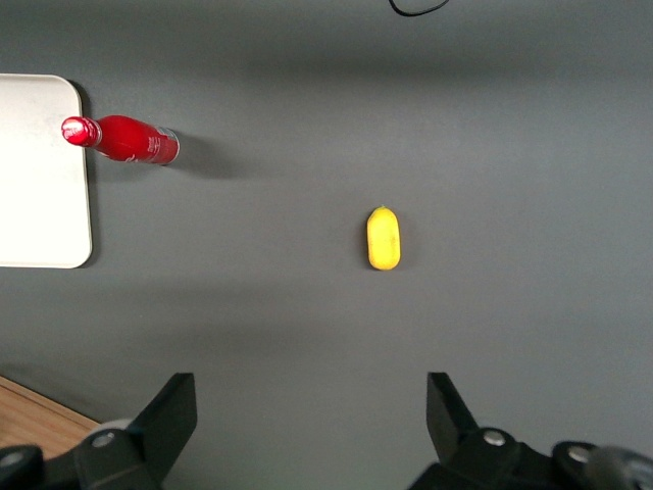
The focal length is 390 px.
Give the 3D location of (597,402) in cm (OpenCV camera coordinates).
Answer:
(42.1, 24.9, 61.6)

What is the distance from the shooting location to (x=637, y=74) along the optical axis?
0.54 meters

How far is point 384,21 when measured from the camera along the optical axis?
0.53 m

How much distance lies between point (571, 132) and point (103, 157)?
663mm

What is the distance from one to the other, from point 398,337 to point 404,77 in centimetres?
37.5

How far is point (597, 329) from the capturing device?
596 mm

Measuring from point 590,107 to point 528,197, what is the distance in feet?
0.49

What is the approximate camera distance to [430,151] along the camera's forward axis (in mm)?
553

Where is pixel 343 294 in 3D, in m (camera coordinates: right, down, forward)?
(0.018, 0.073, 0.585)

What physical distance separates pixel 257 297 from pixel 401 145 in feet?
0.99

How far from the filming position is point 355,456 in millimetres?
627

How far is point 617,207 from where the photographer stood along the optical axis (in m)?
0.57

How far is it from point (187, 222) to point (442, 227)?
36.9cm

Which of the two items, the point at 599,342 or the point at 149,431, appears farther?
the point at 599,342

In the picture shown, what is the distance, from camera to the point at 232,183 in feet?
1.83

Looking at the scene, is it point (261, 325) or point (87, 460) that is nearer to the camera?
point (87, 460)

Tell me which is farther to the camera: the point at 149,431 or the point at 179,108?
the point at 179,108

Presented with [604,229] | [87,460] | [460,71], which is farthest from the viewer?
[604,229]

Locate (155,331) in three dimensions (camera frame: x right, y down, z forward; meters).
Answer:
(-0.266, 0.130, 0.592)

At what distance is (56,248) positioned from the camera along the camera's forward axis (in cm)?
57.1

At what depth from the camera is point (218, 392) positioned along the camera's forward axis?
1.995 ft

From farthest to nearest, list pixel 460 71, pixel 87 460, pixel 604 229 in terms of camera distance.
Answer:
1. pixel 604 229
2. pixel 460 71
3. pixel 87 460

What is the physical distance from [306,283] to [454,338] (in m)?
0.24
